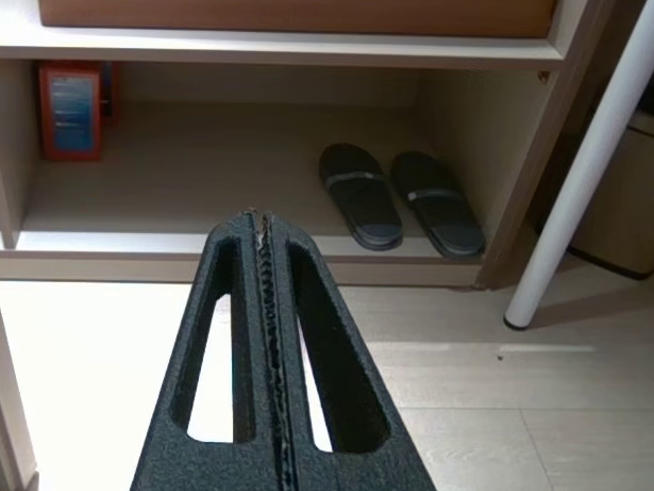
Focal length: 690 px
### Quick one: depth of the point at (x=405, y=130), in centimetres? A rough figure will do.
It's about 143 centimetres away.

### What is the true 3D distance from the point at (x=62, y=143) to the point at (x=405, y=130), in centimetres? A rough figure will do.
Roughly 67 centimetres in a straight line.

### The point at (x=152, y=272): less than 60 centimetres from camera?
No

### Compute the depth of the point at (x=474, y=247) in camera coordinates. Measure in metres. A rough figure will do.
Estimated at 1.18 metres.

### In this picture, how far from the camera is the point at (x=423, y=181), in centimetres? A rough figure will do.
Estimated at 128 centimetres.

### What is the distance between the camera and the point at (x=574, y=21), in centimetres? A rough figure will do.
95 centimetres from the camera.

